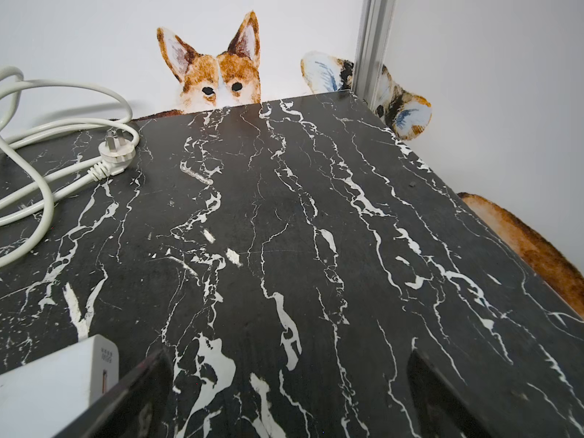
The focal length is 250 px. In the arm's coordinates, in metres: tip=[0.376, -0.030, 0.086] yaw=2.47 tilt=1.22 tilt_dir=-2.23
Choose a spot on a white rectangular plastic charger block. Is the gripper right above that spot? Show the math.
White rectangular plastic charger block: pixel (43, 393)
Spot straight below the gripper: (295, 401)
Offset right in the image ≈ -0.135 m
Offset up in the image ≈ -0.002 m
Image right, in the arm's axes = (cos(yaw), sin(yaw)) = (cos(2.47), sin(2.47)) = (-0.783, 0.622)
Image up, in the arm's axes = (-sin(yaw), cos(yaw)) = (-0.622, -0.783)
Move = offset right * image right + offset up * image up = -0.135 * (-0.783, 0.622) + (-0.002) * (-0.622, -0.783) = (0.107, -0.082) m
Target = tip + move = (0.376, -0.030) + (0.107, -0.082) = (0.483, -0.112) m
Distance to move = sqrt(0.107^2 + (-0.082)^2) = 0.135 m
Lined up (within 0.02 m)? 0.135 >= 0.02, so no
